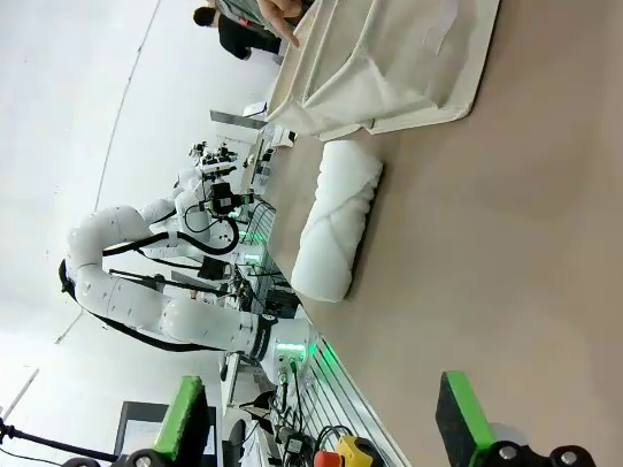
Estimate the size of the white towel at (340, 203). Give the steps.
True span ≈ 20.9 cm
Edge pixels: (315, 300), (356, 144)
Span in pixels = √((356 − 315)² + (300 − 144)²) = 161 px
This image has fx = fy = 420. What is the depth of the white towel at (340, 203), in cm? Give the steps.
Depth = focal length × true span ÷ span in pixels = 420 × 20.9 ÷ 161 = 54.5 cm
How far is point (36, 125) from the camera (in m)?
3.991
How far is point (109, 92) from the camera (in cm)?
439.2
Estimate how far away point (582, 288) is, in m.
0.229
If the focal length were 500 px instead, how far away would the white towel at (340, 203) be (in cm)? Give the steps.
Depth = focal length × true span ÷ span in pixels = 500 × 20.9 ÷ 161 = 64.9 cm
